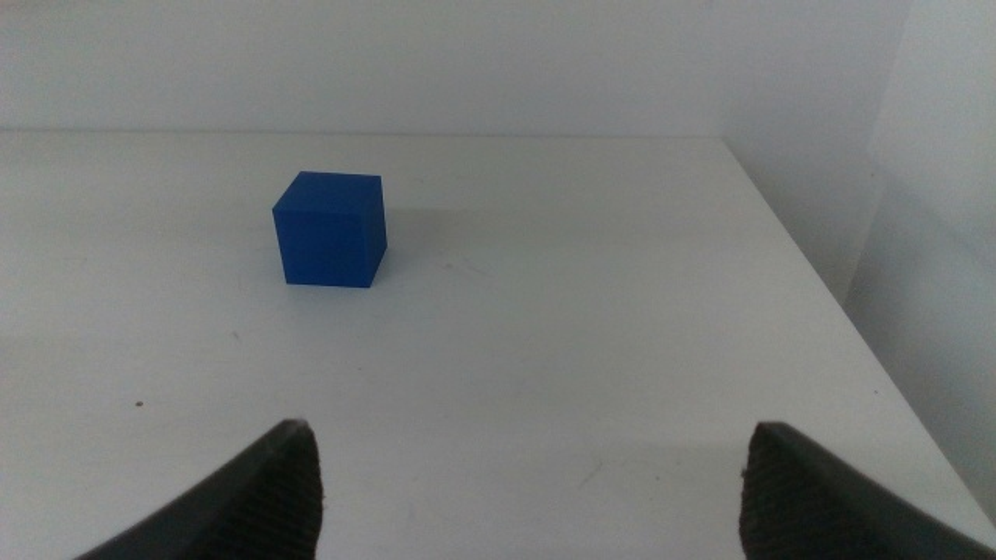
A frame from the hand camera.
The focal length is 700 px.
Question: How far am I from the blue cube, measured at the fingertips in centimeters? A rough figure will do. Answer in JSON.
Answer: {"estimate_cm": 31}

